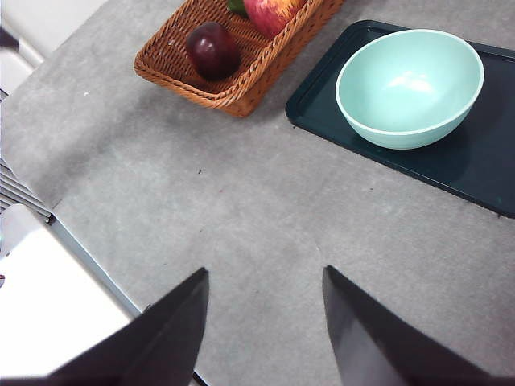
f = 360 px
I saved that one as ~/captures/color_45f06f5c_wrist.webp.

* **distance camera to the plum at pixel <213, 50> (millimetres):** 441
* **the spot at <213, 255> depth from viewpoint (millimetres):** 367
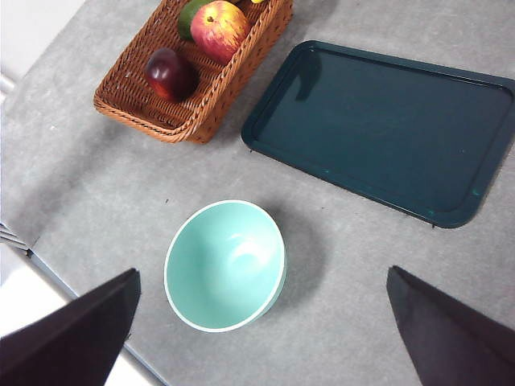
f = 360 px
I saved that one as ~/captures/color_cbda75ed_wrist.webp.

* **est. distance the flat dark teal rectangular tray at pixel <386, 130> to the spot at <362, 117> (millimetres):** 31
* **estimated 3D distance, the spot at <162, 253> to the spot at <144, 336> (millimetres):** 90
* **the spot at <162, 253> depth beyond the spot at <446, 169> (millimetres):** 84
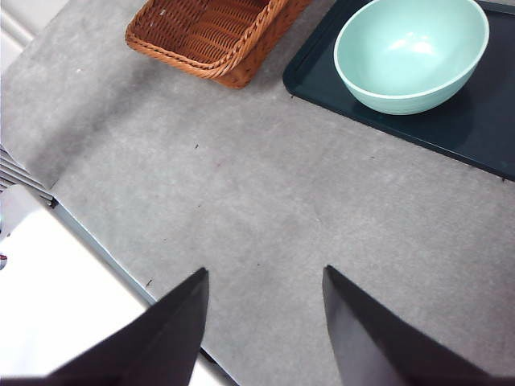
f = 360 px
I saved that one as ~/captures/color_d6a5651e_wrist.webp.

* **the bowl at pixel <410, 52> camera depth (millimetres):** 357
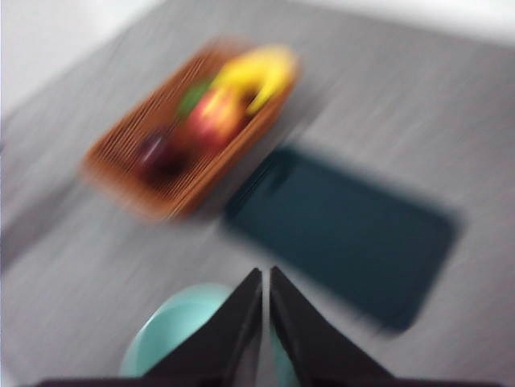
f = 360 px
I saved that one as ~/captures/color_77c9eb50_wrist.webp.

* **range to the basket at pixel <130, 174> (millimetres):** 558
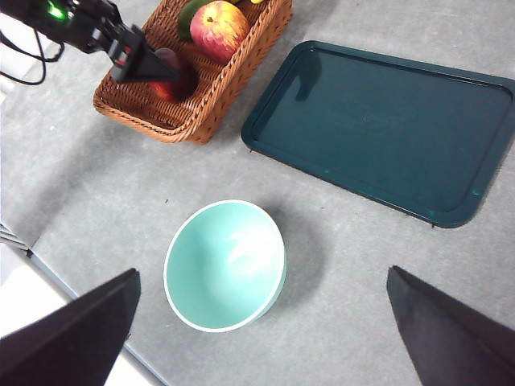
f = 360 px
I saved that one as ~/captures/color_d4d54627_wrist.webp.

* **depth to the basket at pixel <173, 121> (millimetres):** 495
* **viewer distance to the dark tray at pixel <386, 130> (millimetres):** 379
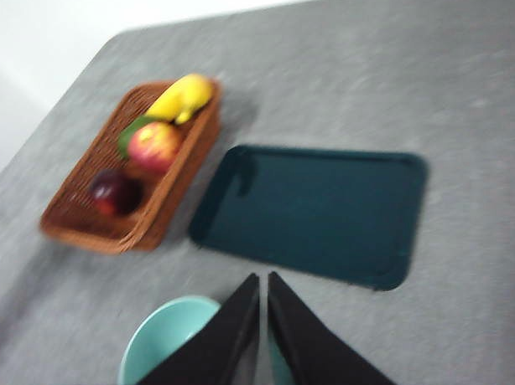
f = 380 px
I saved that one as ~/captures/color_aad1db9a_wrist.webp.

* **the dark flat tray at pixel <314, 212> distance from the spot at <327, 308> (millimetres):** 110
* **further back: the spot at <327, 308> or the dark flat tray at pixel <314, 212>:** dark flat tray at pixel <314, 212>
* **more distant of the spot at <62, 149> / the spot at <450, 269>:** spot at <62, 149>
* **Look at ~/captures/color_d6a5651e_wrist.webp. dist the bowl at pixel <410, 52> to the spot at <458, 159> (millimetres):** 123
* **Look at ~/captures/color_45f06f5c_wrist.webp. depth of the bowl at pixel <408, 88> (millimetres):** 371
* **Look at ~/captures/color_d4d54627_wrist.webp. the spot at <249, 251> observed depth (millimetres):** 385
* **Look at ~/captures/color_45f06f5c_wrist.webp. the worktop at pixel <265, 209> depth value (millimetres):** 372
